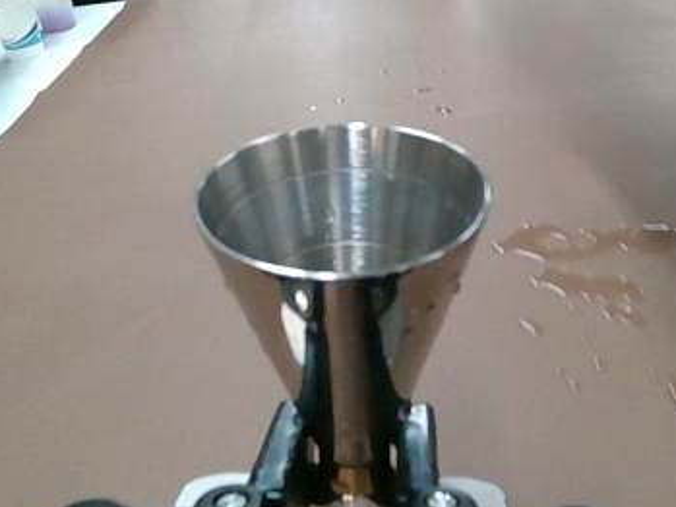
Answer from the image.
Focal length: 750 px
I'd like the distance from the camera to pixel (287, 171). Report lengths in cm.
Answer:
14.3
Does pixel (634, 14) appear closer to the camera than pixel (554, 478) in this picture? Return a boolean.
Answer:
false
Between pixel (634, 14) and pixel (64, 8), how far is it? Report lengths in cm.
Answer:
88.6
